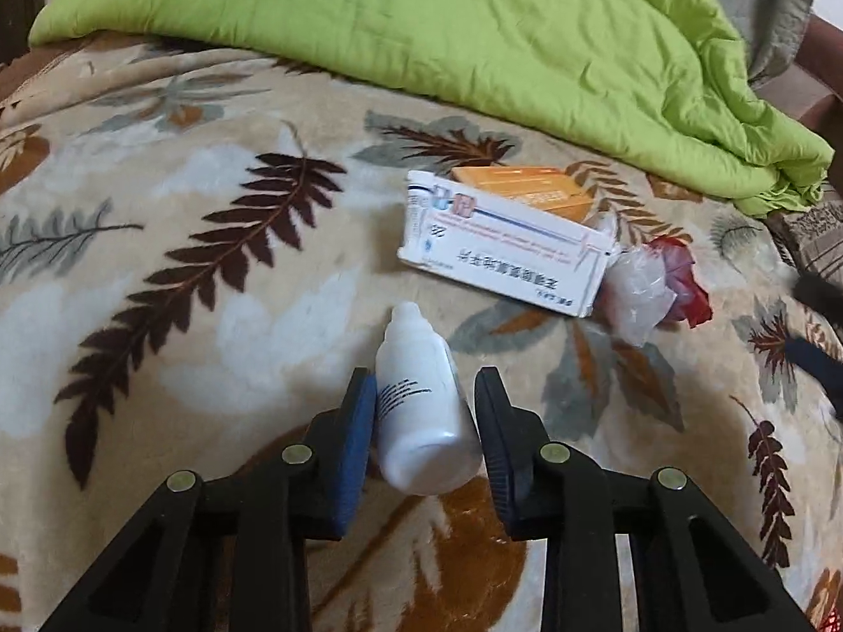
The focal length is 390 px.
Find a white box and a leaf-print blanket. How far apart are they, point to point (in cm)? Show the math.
White box: at (465, 234), depth ~ 20.7 cm
Leaf-print blanket: at (160, 269), depth ~ 15.7 cm
Difference across the image ~ 14.9 cm
Depth difference = 20.7 - 15.7 = 5.0 cm
Total distance = sqrt(difference across the image**2 + depth difference**2) = sqrt(14.9**2 + 5.0**2) = 15.7 cm
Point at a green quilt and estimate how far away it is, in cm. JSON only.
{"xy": [547, 4], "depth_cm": 39.0}
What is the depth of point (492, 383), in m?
0.107
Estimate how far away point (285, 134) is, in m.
0.248
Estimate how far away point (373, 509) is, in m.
0.125
